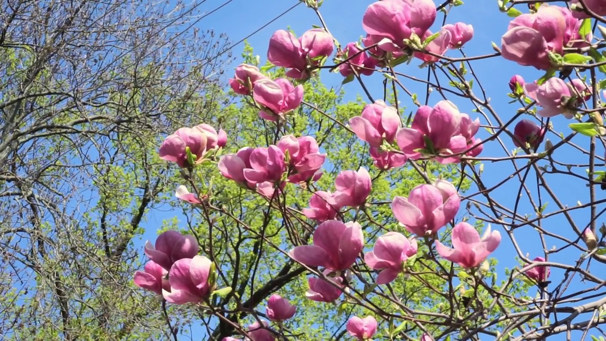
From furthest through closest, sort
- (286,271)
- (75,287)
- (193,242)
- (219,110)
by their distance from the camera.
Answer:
(286,271) > (219,110) > (75,287) > (193,242)

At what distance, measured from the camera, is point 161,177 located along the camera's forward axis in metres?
6.06

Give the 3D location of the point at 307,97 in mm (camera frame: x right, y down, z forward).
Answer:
(69, -1252, 9250)

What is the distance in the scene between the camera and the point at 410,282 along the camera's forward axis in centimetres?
763

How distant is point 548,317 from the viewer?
124 cm

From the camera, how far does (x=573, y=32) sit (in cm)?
98

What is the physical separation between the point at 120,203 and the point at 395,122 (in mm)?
8239

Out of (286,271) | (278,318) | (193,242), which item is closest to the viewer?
(193,242)

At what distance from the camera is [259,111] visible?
1.50 meters

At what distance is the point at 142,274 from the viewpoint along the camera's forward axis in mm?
1223

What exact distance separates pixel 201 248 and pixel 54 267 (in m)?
3.44

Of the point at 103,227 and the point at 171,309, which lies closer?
the point at 171,309

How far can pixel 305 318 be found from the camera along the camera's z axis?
28.2ft

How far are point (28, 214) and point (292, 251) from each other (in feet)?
16.8

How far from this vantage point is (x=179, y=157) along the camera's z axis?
1.39 m

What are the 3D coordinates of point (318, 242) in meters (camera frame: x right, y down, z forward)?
(0.03, 0.14, 1.09)

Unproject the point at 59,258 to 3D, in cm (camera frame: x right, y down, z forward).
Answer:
(-223, 81, 494)

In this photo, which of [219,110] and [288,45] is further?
[219,110]

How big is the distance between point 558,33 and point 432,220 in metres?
0.38

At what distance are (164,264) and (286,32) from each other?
62 centimetres

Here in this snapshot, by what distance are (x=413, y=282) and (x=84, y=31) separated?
524cm

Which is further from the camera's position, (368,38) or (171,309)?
(171,309)

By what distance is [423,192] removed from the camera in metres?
1.01
